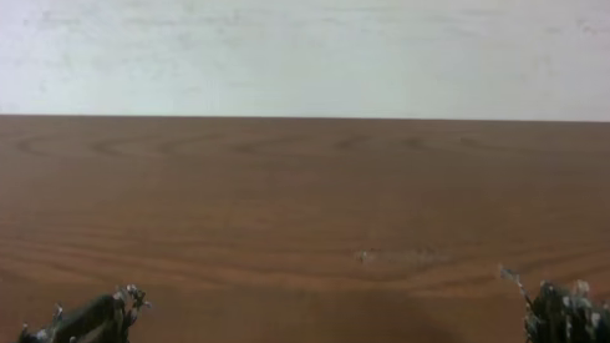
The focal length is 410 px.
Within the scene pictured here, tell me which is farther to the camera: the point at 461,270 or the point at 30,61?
the point at 30,61

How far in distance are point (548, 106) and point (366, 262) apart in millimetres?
419

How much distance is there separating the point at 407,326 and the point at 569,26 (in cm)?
47.4

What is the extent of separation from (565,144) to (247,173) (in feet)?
1.382

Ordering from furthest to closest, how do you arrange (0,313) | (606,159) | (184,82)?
(184,82) → (606,159) → (0,313)

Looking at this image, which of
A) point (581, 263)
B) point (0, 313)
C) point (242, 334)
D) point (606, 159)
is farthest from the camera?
point (606, 159)

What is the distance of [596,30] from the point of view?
524 millimetres

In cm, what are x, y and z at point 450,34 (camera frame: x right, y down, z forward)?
(19.6, -18.5, 54.2)

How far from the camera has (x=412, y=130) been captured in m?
0.576

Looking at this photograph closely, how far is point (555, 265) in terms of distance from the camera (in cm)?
33.6

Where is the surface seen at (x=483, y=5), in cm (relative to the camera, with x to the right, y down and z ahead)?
(23.3, -21.6, 52.1)

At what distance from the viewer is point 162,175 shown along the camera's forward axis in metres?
0.485

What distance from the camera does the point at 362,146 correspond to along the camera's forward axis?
0.533 metres

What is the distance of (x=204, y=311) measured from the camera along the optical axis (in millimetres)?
305

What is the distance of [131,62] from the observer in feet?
1.971

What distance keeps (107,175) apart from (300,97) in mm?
281

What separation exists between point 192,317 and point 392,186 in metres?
0.253

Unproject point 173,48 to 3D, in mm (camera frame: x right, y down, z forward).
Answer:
(-187, -175, 584)

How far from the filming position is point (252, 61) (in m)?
0.584

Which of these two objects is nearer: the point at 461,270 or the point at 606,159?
the point at 461,270

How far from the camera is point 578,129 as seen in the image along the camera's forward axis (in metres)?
0.567

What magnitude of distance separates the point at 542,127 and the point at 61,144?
26.61 inches
